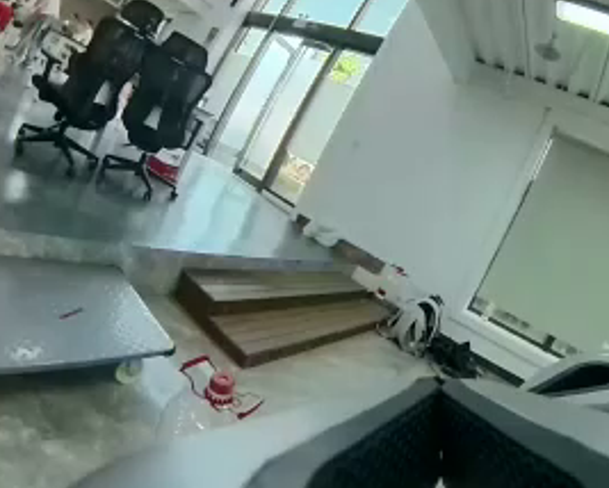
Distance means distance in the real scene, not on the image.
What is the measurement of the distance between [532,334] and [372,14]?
190.92 inches

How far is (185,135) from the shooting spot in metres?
2.665

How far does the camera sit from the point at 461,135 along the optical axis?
10.744ft

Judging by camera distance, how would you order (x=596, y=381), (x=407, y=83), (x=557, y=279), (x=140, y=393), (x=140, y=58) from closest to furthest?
(x=596, y=381) < (x=140, y=393) < (x=140, y=58) < (x=557, y=279) < (x=407, y=83)

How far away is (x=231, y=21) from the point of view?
6043mm

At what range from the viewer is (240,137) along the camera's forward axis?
5844 mm

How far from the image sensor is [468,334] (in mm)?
3084

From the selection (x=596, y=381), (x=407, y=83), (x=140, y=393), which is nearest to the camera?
(x=596, y=381)

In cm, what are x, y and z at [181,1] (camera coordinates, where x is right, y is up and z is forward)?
(-272.8, 456.5, 619.0)

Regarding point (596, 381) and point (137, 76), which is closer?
point (596, 381)

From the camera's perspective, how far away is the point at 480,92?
3.169m

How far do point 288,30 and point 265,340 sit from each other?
5345 millimetres

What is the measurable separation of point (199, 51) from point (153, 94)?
45.6cm

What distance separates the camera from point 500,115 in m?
3.026

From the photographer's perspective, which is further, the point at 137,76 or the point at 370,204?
the point at 370,204

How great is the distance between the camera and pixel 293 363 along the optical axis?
6.687ft

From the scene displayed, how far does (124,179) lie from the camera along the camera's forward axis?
2796mm

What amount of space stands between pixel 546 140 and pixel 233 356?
3292mm

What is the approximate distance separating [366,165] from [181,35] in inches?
94.73

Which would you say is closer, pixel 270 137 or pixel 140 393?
pixel 140 393

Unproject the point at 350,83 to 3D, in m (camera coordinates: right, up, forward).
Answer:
(0.534, 2.258, 4.608)

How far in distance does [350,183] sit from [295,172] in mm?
1215

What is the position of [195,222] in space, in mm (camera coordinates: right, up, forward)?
(-813, 153, 2694)
